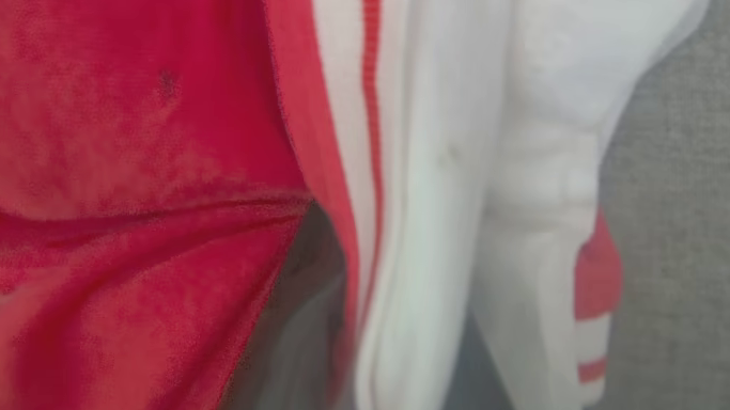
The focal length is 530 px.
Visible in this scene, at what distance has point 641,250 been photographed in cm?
10.0

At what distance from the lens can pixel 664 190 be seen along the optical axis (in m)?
0.10

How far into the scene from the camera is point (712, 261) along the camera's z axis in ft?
0.32

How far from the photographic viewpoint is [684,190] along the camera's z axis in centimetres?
9.8

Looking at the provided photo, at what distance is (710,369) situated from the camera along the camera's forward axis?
0.314ft

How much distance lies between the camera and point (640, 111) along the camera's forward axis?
10.2 centimetres

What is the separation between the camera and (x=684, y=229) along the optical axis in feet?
0.32
